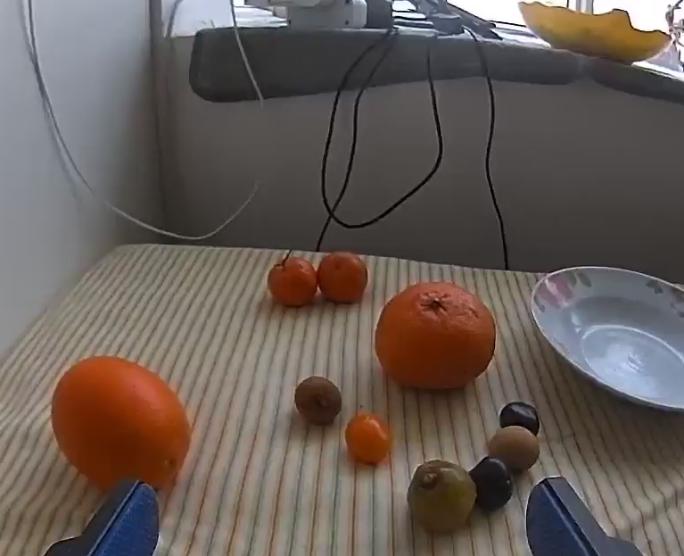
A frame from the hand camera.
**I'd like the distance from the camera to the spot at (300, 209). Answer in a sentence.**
Its depth is about 62.6 cm.

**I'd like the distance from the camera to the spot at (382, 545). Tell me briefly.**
Estimated at 22.5 cm.

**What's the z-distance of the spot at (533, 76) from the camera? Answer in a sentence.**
I'd say 53.2 cm.

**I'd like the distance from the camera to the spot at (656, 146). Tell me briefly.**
54.7 cm or so.

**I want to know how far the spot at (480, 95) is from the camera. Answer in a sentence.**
It's 54.6 cm away.

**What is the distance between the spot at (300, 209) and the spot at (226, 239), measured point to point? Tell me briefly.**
10.1 cm

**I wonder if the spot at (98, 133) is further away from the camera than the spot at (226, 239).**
No.

